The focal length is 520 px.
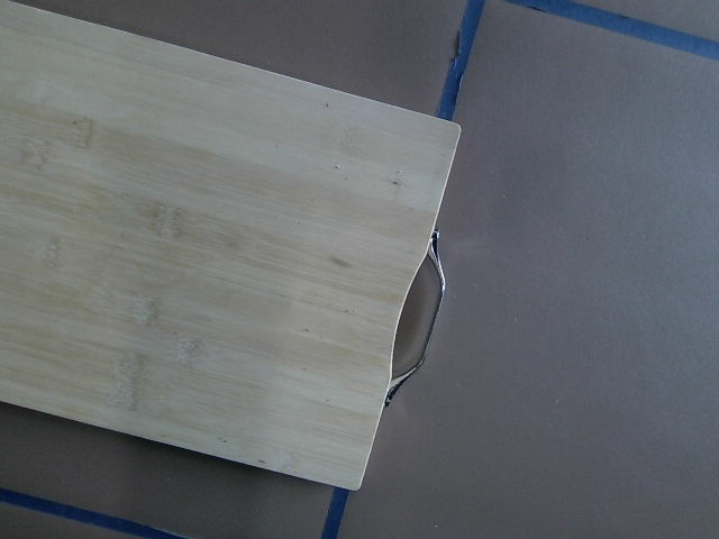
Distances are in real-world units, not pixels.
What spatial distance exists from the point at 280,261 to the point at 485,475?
20.2cm

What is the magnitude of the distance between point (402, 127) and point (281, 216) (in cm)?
9.3

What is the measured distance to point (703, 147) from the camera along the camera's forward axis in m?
0.33

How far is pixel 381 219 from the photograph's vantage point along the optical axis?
324 millimetres

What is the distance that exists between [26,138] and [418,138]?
0.794 ft

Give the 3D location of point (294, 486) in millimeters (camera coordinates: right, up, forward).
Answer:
(-45, -149, 354)

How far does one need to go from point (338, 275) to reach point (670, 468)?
26.4cm

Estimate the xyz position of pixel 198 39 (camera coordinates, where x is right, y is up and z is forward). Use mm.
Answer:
(-101, 142, 323)

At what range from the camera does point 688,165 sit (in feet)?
1.09

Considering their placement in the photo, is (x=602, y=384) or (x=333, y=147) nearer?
(x=333, y=147)

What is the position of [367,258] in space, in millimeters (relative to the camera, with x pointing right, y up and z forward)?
(4, 6, 327)

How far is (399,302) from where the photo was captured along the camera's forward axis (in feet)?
1.08

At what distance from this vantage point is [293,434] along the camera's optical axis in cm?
34.0

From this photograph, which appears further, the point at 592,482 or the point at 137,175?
the point at 592,482

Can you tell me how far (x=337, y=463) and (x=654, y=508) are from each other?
0.730ft

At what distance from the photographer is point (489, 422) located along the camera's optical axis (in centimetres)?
35.1

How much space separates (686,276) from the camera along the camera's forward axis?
0.34 metres

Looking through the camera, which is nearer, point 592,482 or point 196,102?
point 196,102

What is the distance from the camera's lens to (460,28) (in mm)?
323

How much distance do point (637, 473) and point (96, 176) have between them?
407mm

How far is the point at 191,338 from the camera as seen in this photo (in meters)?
0.33
